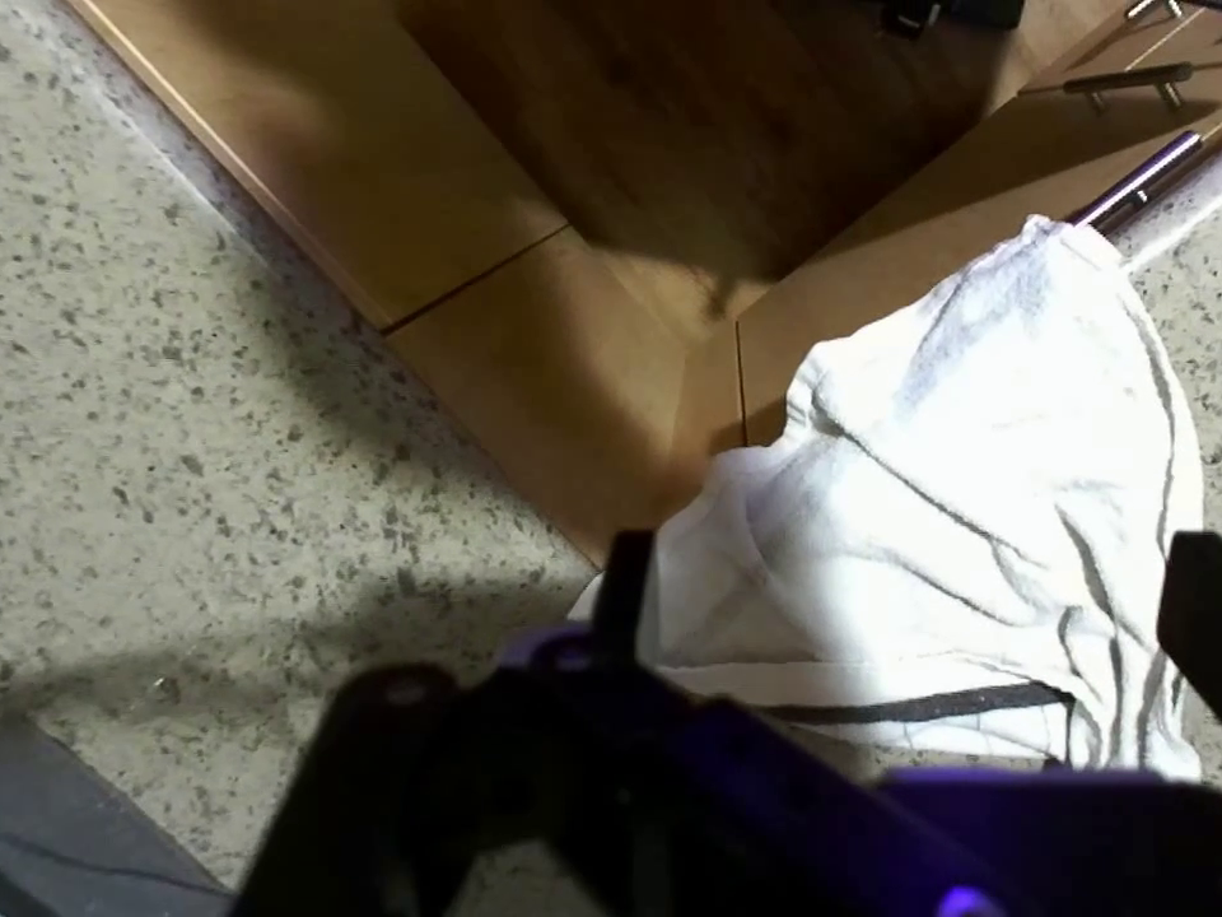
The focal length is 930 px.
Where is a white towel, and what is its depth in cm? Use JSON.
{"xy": [909, 562], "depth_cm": 45.2}
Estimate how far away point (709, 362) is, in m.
1.062
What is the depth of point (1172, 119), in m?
0.583
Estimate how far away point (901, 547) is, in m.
0.449
